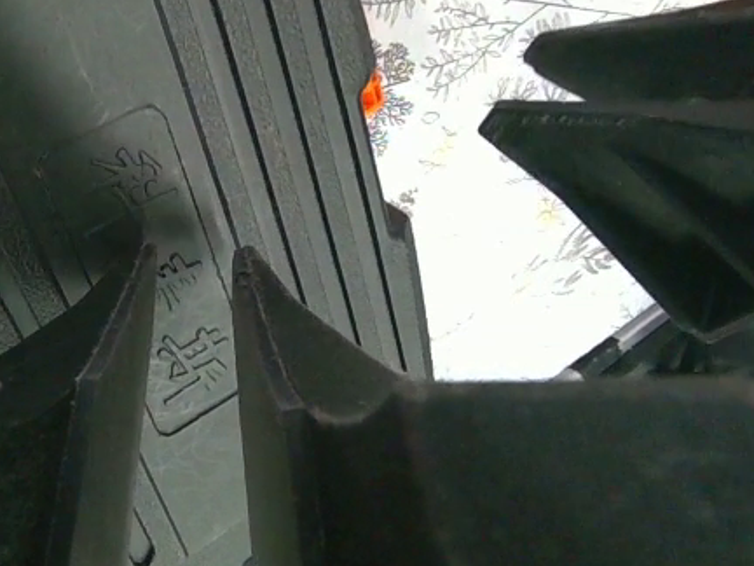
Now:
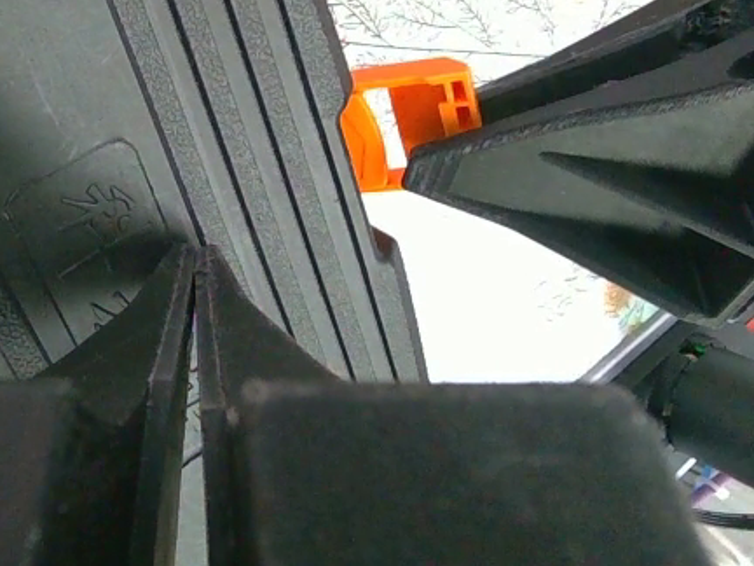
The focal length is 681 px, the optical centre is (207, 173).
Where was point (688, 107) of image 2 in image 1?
out of view
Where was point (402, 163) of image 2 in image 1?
[474, 106]
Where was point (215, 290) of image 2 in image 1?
on the gripper
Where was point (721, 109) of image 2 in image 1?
out of view
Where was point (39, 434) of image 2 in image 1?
on the gripper
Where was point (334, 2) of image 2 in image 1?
out of view
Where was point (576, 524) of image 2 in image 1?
on the gripper
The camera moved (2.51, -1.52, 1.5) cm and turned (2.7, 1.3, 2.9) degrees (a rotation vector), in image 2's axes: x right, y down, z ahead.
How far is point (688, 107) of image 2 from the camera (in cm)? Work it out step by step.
Match in image 1: out of view, so can't triangulate
Depth by eye ≈ 13.8 cm
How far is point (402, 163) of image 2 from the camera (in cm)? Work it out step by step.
Match in image 1: (474, 106)
Lens distortion: small
Corrected for the turn = (474, 106) rotated by (-2.7, -1.3, -2.9) degrees = (452, 126)
Parallax in x = 452 - 402 = 50 px
Pixels from centre = 452 - 207 = 245 px
Depth = (focal length × move right - pixels from centre × move ahead) / parallax = (681 × 2.51 - 245 × 1.5) / 50 = (1709.31 - 367.5) / 50 = 1341.81 / 50 = 26.8 cm
